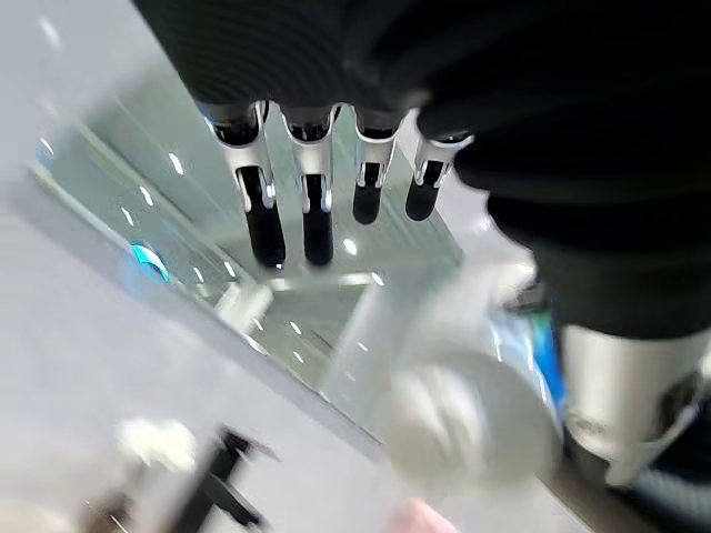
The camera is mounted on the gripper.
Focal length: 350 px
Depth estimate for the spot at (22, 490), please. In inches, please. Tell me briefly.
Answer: The distance between the lens and the spot at (22, 490) is 14.5 inches.
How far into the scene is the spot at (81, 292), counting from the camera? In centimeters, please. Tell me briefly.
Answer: Relative to the camera, the spot at (81, 292) sits at a depth of 42.7 centimeters.
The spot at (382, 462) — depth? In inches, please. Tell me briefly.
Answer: The camera sees the spot at (382, 462) at a depth of 27.6 inches.
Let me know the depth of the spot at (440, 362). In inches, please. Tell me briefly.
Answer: Looking through the camera, the spot at (440, 362) is about 8.0 inches away.
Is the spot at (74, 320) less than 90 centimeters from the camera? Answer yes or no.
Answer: Yes.
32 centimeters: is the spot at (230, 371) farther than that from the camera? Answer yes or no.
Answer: Yes.
